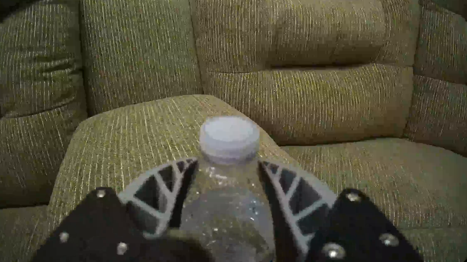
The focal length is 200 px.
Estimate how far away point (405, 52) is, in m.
0.491
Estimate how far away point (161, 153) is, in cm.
25.1
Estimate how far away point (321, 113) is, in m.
0.504
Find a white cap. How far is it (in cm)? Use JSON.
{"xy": [228, 137], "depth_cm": 9.0}
